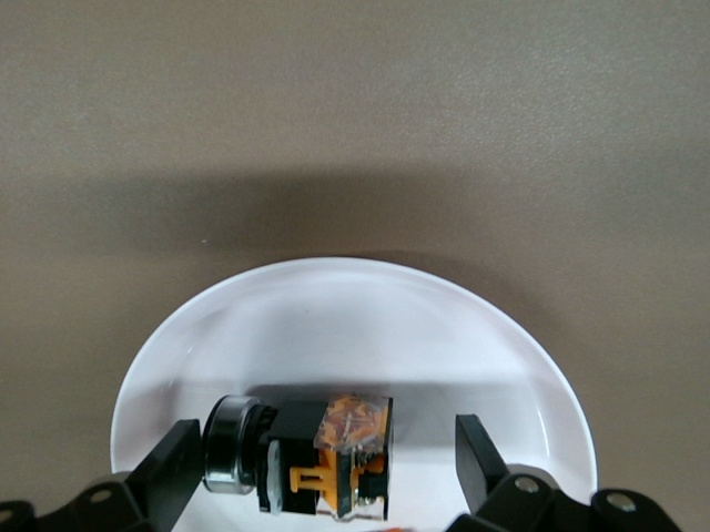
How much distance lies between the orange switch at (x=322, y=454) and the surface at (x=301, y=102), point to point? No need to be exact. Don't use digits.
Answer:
twelve centimetres
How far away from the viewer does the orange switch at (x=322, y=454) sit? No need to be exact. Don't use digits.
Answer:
fourteen centimetres
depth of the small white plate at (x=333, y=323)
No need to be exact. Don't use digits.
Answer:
sixteen centimetres
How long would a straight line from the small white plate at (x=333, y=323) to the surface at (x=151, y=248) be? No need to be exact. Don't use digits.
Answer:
eight centimetres
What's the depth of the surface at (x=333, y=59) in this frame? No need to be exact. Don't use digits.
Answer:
fifteen centimetres
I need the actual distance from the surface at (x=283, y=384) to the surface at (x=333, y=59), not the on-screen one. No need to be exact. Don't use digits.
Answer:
twelve centimetres
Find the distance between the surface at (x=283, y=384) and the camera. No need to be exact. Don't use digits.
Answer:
seventeen centimetres
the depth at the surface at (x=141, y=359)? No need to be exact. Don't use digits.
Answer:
sixteen centimetres
